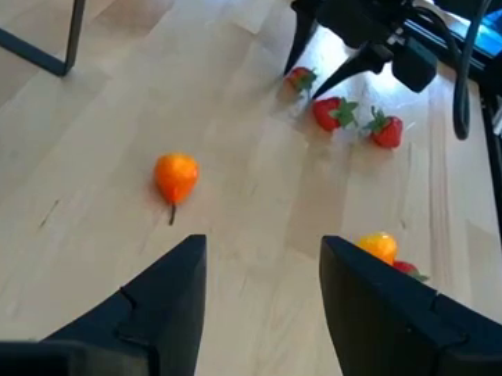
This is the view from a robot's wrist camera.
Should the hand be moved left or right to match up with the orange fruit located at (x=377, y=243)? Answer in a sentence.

The side of the gripper that the orange fruit located at (x=377, y=243) is on is the right.

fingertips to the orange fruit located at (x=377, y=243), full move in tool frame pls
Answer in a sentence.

It's 0.115 m right, 0.117 m down and 0.223 m forward in the gripper's frame.

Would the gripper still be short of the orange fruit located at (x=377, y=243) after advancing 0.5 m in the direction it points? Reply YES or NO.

NO.

